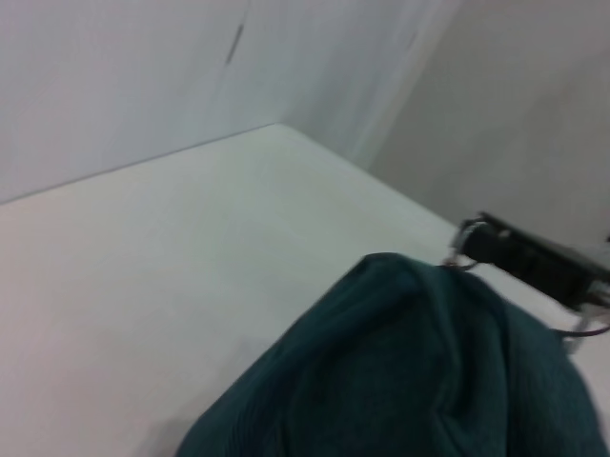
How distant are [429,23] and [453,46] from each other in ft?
0.971

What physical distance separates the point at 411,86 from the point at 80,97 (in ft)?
4.265

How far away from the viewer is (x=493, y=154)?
1666mm

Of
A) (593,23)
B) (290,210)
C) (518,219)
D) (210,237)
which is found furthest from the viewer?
(518,219)

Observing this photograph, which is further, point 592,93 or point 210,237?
point 592,93

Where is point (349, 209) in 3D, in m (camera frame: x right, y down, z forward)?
(0.064, -0.027, 0.734)

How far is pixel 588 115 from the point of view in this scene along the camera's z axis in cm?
154.9

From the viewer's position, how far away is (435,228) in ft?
2.639

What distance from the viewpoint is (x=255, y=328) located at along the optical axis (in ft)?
1.535

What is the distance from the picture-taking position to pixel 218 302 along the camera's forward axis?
47.5 centimetres

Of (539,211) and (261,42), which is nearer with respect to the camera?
(261,42)

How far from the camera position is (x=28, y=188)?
1.541 feet

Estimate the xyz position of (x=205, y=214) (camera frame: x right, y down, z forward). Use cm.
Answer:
(-9.3, -1.6, 57.4)

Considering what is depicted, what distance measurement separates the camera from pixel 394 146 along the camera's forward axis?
1759mm

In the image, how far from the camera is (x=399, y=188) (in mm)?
1798

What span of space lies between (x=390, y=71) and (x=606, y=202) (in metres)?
0.766

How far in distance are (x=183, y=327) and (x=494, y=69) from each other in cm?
140.8
